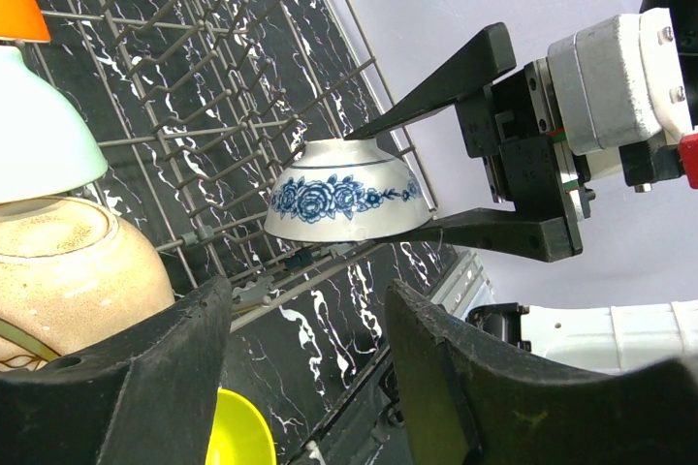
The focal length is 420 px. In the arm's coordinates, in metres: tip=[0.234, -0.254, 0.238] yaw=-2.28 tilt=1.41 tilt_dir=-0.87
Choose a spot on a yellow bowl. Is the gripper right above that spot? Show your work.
Yellow bowl: pixel (242, 445)
Spot straight below the gripper: (89, 363)
Error right in the picture ≈ 0.117 m
Error up in the picture ≈ -0.051 m
Picture right, in the arm's axes = (cos(yaw), sin(yaw)) = (cos(-2.28), sin(-2.28)) = (-0.651, -0.759)
Picture up, in the arm's axes = (-sin(yaw), cos(yaw)) = (0.759, -0.651)
Move = error right × picture right + error up × picture up = 0.117 × (-0.651, -0.759) + (-0.051) × (0.759, -0.651) = (-0.115, -0.056) m
Goal = tip + move = (0.234, -0.254) + (-0.115, -0.056) = (0.119, -0.310) m
Length of the move = √((-0.115)² + (-0.056)²) = 0.128 m
Lined up (within 0.02 m)? 0.128 ≥ 0.02, so no
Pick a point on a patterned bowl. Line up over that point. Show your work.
Patterned bowl: pixel (347, 196)
Spot straight below the gripper: (89, 363)
Error right in the picture ≈ 0.066 m
Error up in the picture ≈ 0.083 m
Picture right, in the arm's axes = (cos(yaw), sin(yaw)) = (cos(-2.28), sin(-2.28)) = (-0.651, -0.759)
Picture up, in the arm's axes = (-sin(yaw), cos(yaw)) = (0.759, -0.651)
Move = error right × picture right + error up × picture up = 0.066 × (-0.651, -0.759) + 0.083 × (0.759, -0.651) = (0.020, -0.104) m
Goal = tip + move = (0.234, -0.254) + (0.020, -0.104) = (0.254, -0.358) m
Length of the move = √(0.020² + (-0.104)²) = 0.106 m
Lined up before moving (within 0.02 m)? 0.106 ≥ 0.02, so no
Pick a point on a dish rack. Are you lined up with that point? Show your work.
Dish rack: pixel (222, 145)
Spot straight below the gripper: (89, 363)
Error right in the picture ≈ 0.079 m
Error up in the picture ≈ 0.232 m
Picture right, in the arm's axes = (cos(yaw), sin(yaw)) = (cos(-2.28), sin(-2.28)) = (-0.651, -0.759)
Picture up, in the arm's axes = (-sin(yaw), cos(yaw)) = (0.759, -0.651)
Move = error right × picture right + error up × picture up = 0.079 × (-0.651, -0.759) + 0.232 × (0.759, -0.651) = (0.125, -0.211) m
Goal = tip + move = (0.234, -0.254) + (0.125, -0.211) = (0.359, -0.465) m
Length of the move = √(0.125² + (-0.211)²) = 0.245 m
Lined up (within 0.02 m)? 0.245 ≥ 0.02, so no
